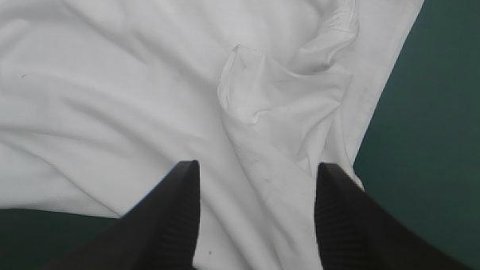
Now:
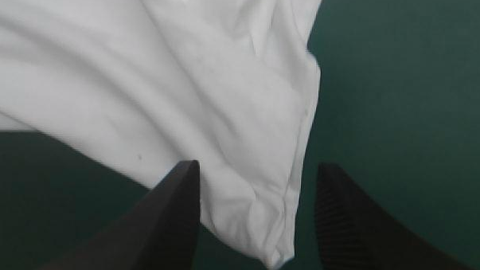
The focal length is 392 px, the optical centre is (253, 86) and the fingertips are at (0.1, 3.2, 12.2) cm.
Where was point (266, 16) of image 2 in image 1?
[321, 140]
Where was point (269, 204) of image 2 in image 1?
out of view
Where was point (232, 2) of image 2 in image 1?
[295, 130]
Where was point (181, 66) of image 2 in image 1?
[252, 184]
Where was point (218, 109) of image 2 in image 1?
[281, 226]
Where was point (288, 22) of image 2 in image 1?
[339, 145]
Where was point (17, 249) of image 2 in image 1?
out of view
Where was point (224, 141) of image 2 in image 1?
[282, 254]
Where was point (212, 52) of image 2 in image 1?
[279, 175]
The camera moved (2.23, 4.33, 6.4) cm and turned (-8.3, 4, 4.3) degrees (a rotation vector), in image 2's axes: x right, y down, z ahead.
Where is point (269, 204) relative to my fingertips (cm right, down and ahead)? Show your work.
Same point in image 1: out of view, so can't triangulate
Depth ≈ 24.8 cm
Right of the camera = (x - centre x) × depth / focal length = (269 - 253) × 24.8 / 392 = 1.0 cm
Down from the camera = (y - centre y) × depth / focal length = (204 - 86) × 24.8 / 392 = 7.5 cm
Offset = (right, down, depth) - fingertips = (1.0, 7.5, 24.8) - (0.1, 3.2, 12.2) = (0.9, 4.3, 12.6) cm
Between the fingers? no
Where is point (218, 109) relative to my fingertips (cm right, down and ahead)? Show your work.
Same point in image 1: (281, 226)
Lens distortion: small
Corrected for the turn = (281, 226) rotated by (8.3, -4, -4.3) degrees = (261, 163)
Parallax in y = 163 - 109 = 54 px
Pixels from centre = 163 - 86 = 77 px
Depth = (focal length × move down - pixels from centre × move ahead) / parallax = (392 × 4.33 - 77 × 6.4) / 54 = (1697.36 - 492.8) / 54 = 1204.56 / 54 = 22.3 cm
Right of the camera = (x - centre x) × depth / focal length = (218 - 253) × 22.3 / 392 = -2.0 cm
Down from the camera = (y - centre y) × depth / focal length = (109 - 86) × 22.3 / 392 = 1.3 cm
Offset = (right, down, depth) - fingertips = (-2.0, 1.3, 22.3) - (0.1, 3.2, 12.2) = (-2.1, -1.9, 10.1) cm
Between the fingers? no
